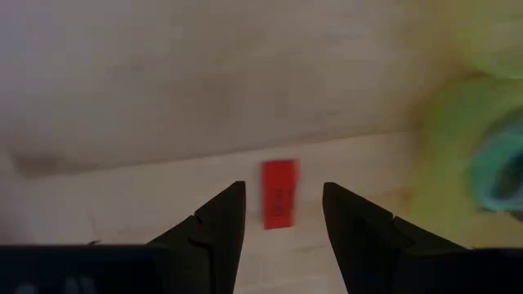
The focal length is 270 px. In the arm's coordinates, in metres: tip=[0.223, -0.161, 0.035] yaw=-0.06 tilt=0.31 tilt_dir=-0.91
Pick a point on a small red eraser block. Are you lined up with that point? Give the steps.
Small red eraser block: at (279, 171)
Going straight down, the gripper lands at: (265, 141)
Gap right in the picture ≈ 0.007 m
Gap up in the picture ≈ -0.020 m
Picture right, in the arm's axes = (cos(yaw), sin(yaw)) = (cos(-0.06), sin(-0.06)) = (0.998, -0.060)
Picture up, in the arm's axes = (-sin(yaw), cos(yaw)) = (0.060, 0.998)
Move = gap right × picture right + gap up × picture up = 0.007 × (0.998, -0.060) + (-0.020) × (0.060, 0.998) = (0.006, -0.020) m
New position = tip + move = (0.223, -0.161) + (0.006, -0.020) = (0.229, -0.181) m
Distance to move = √(0.006² + (-0.020)²) = 0.021 m
Lined up (within 0.02 m)? 0.021 ≥ 0.02, so no
